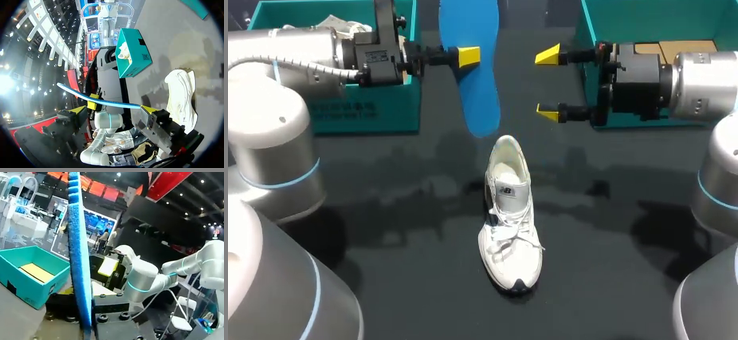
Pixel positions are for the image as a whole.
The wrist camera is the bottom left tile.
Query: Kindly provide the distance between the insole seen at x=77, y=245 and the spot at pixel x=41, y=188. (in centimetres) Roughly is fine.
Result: About 779 centimetres apart.
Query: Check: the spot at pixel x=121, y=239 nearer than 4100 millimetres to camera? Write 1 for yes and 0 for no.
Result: 1
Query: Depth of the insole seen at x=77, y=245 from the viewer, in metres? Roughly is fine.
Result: It's 0.06 metres away.
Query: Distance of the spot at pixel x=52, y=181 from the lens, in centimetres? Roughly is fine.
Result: It's 546 centimetres away.
